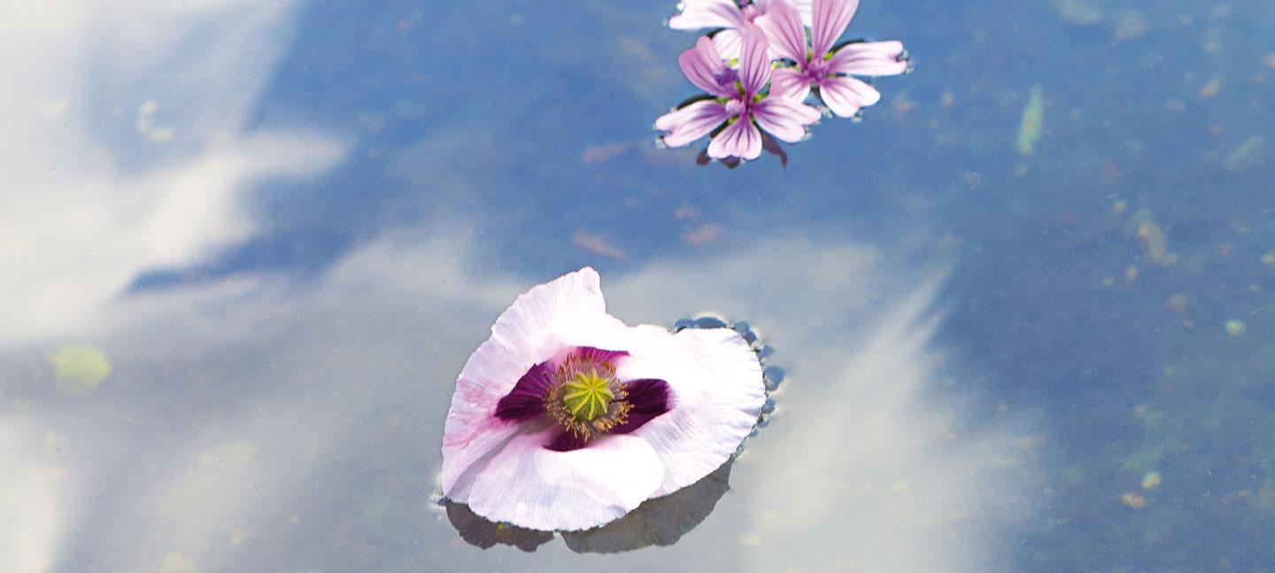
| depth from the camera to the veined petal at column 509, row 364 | 17.9 in. |
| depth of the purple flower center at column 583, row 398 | 18.3 in. |
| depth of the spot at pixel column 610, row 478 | 17.9 in. |
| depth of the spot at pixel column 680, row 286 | 19.7 in. |
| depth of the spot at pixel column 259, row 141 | 21.3 in. |
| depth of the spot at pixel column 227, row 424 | 19.3 in. |
